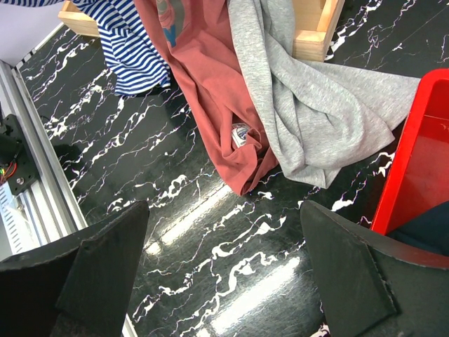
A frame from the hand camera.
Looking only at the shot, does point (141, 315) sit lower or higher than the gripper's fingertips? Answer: lower
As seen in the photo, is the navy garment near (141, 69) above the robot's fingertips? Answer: yes
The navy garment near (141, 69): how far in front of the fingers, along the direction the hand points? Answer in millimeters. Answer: 388 millimetres
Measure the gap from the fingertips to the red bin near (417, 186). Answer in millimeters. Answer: 307 millimetres
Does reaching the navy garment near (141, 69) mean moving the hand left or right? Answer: left
